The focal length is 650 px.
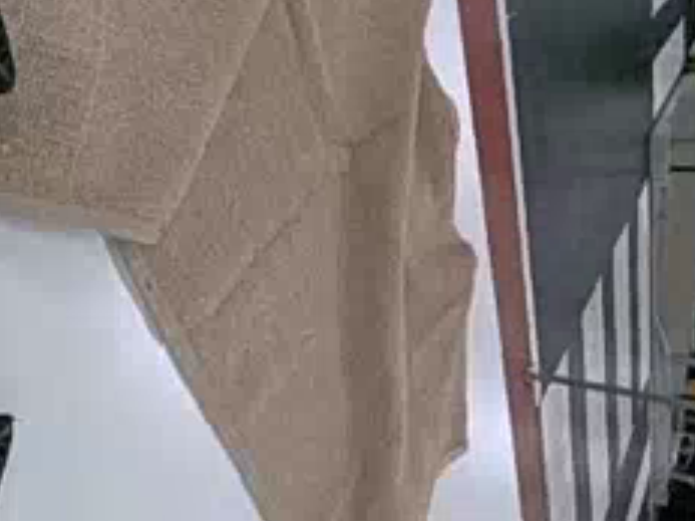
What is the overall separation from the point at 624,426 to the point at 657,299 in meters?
1.493

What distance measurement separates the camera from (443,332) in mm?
526

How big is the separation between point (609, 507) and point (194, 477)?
6185 millimetres

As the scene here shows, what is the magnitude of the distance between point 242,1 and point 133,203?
0.113m

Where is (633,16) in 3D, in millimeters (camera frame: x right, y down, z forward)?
(2165, -1871, 5225)

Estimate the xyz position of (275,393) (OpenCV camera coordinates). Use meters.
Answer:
(-0.043, 0.076, 0.374)

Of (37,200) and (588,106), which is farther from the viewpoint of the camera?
(588,106)

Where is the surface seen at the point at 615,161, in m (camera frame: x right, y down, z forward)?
(1.934, -0.730, 5.000)

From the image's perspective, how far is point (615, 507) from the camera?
599.4cm

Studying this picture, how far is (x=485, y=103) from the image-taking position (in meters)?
2.828

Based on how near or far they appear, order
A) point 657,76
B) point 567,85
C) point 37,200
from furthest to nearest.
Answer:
point 657,76 → point 567,85 → point 37,200

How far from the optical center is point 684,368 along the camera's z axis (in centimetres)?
823.1

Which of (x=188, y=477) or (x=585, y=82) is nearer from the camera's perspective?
(x=188, y=477)

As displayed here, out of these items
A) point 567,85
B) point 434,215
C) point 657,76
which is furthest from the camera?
point 657,76

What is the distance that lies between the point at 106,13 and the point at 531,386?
366.6 cm

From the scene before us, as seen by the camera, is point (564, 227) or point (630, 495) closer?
point (564, 227)

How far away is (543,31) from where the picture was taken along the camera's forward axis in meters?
3.431

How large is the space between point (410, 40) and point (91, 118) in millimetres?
256

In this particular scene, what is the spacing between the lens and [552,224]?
3784 millimetres

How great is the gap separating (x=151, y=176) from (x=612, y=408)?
229.74 inches

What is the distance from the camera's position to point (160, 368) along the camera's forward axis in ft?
1.002

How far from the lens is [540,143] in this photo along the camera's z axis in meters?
3.504

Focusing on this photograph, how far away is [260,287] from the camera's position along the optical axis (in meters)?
0.355
